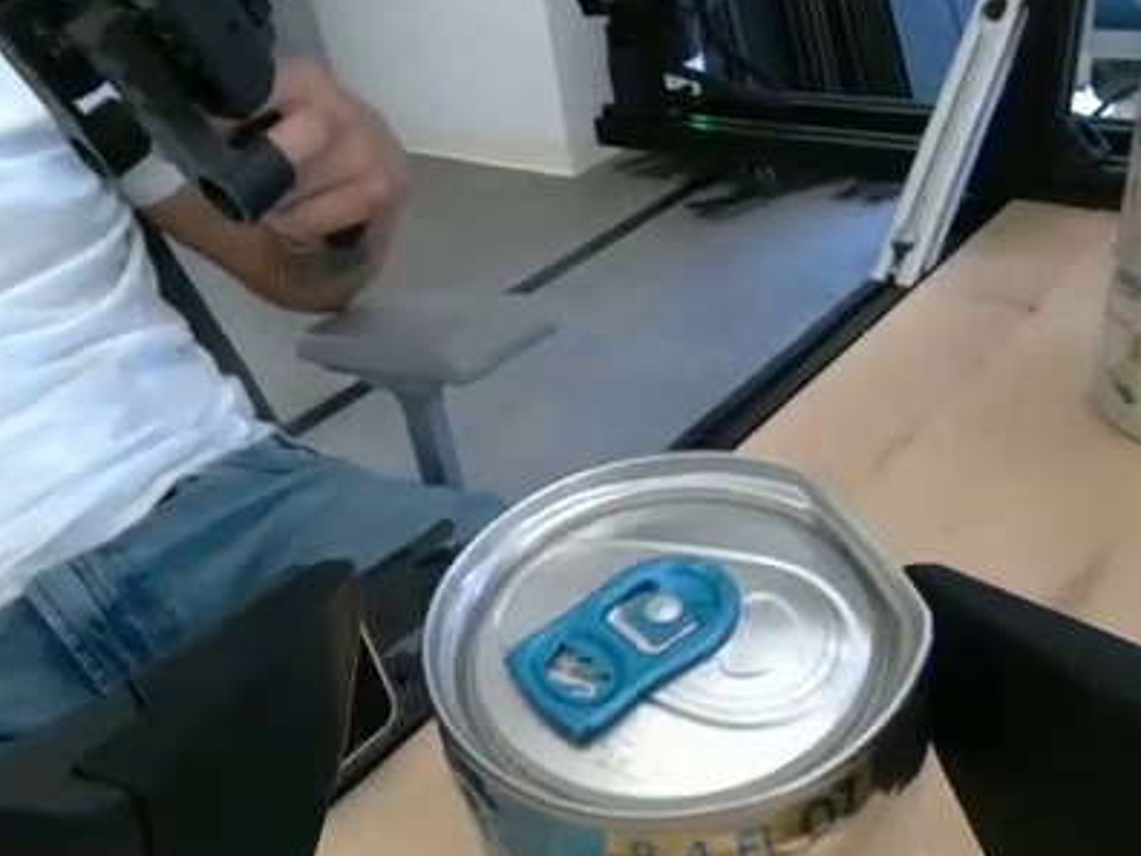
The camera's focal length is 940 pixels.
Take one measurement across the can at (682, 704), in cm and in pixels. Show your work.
Real span ≈ 4.7 cm
Edges: (436, 704), (920, 704)
Span in the image = 920 - 436 = 484 px
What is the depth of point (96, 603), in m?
0.464
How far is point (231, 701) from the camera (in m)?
0.071
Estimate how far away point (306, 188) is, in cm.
46.3
